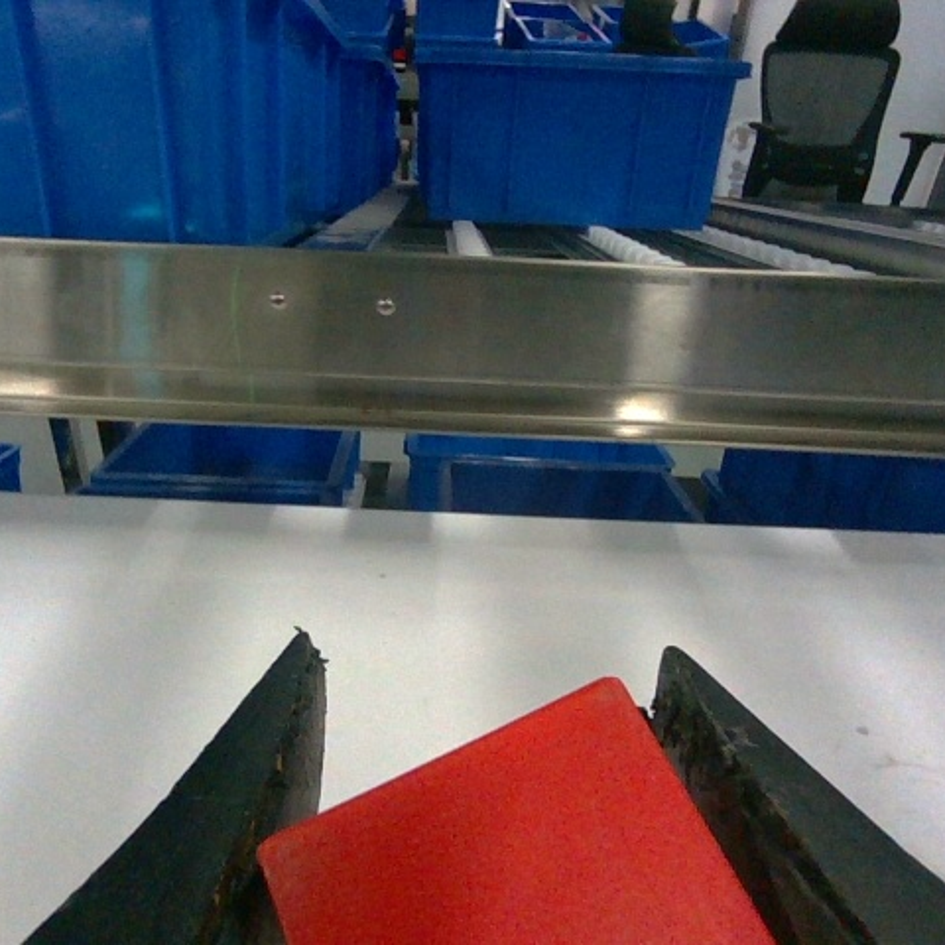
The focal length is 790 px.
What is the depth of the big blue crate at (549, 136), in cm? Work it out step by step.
Real size ≈ 32.5 cm
Edge pixels: (419, 130), (718, 146)
Size in the image = √((718 - 419)² + (146 - 130)²) = 299 px
Distance from the camera = focal length × real size / size in the image = 790 × 32.5 / 299 = 85.9 cm
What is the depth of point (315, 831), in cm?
6.9
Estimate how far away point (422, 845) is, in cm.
6.4
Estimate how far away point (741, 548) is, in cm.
51.0
